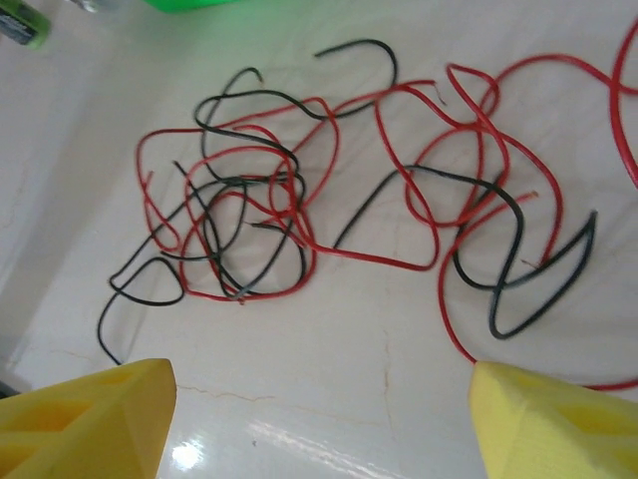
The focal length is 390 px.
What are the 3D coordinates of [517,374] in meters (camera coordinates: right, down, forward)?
(0.043, 0.029, 0.083)

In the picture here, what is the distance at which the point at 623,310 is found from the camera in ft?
0.61

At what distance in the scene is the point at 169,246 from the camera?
0.33m

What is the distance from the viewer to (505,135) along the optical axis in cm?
22.7

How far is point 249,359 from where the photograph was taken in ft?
0.89

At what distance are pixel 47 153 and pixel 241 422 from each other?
15.52 inches

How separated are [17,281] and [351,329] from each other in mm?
386

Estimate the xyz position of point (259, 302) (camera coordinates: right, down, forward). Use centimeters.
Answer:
(-4.1, 4.5, 27.8)

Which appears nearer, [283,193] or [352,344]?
[352,344]

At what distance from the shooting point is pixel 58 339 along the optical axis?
1.205 feet

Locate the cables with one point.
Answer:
(300, 200)

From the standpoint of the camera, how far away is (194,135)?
1.144 feet

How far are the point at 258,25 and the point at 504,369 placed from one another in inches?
13.86

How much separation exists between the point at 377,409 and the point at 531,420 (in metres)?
0.17

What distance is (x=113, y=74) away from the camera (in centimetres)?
43.1

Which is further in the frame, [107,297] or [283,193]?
[107,297]

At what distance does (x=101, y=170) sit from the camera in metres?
0.40

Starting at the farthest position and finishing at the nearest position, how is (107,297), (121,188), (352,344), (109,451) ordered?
(121,188) → (107,297) → (352,344) → (109,451)
